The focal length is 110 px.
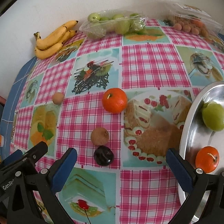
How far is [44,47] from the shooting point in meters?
0.295

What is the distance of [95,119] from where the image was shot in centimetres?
17.3

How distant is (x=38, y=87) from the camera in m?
0.272

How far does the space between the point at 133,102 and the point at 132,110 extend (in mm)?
14

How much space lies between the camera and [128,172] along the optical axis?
13.0 centimetres

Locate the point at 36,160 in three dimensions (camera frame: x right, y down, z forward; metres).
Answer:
(-0.106, 0.064, 0.108)

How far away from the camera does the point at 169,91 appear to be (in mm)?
152

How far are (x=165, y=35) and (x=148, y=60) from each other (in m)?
0.129

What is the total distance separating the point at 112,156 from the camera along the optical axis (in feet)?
0.429

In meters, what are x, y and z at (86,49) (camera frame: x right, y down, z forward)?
(-0.076, -0.179, 0.256)

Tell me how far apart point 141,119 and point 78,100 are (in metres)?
0.122

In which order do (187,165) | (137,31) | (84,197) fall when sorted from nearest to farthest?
(187,165) < (84,197) < (137,31)

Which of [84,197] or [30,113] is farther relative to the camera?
[30,113]

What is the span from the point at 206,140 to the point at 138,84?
14.8 centimetres

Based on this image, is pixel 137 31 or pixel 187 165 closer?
pixel 187 165

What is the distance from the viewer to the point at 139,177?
122 mm

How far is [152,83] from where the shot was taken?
0.166 metres
